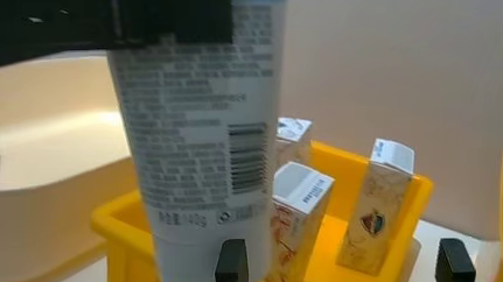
<question>What depth does the camera see the tube at (200,110) at? Roughly is fine.</question>
<answer>0.16 meters</answer>
<question>What's the distance to the carton at (363,252) from the camera position? Roughly is fine.</question>
<answer>0.38 meters</answer>
<question>How wide should I open the fingers to get around the carton at (363,252)? Roughly is fine.</question>
<answer>0.03 meters</answer>
<question>Estimate, in the real 3D scene, the distance from the tube at (200,110) to the carton at (363,252). Roughly is fine.</question>
<answer>0.25 meters</answer>
<question>So how long's the carton at (363,252)? Roughly is fine.</question>
<answer>0.11 meters</answer>
